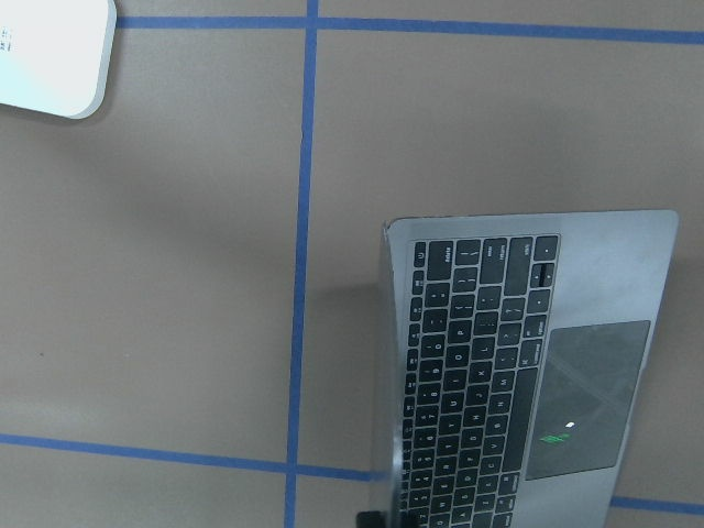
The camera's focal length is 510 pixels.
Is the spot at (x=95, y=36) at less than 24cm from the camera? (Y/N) N
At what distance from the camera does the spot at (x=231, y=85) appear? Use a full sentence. From where the picture was taken, the spot at (x=231, y=85) is about 45.2cm away.
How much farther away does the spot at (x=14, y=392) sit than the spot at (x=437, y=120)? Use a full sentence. The range offset of the spot at (x=14, y=392) beyond the spot at (x=437, y=120) is 6.8cm.
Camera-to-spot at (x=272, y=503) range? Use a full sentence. Seen from the camera, the spot at (x=272, y=503) lies at a depth of 48.5cm.
